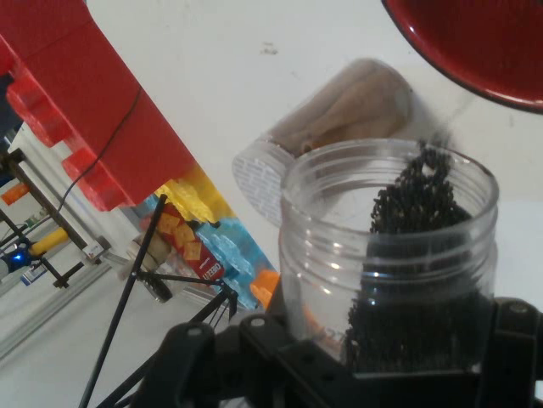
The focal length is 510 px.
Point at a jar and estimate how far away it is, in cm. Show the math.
Location: (365, 102)
Edges: (247, 198), (400, 75)
Size in the image = sqrt((400 - 247)**2 + (198 - 75)**2) = 196 px
Real size ~ 13.0 cm
Depth = focal length * real size / size in the image = 510 * 13.0 / 196 = 33.8 cm
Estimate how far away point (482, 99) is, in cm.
30.9
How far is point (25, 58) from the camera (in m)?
0.82
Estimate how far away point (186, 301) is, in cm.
168.0
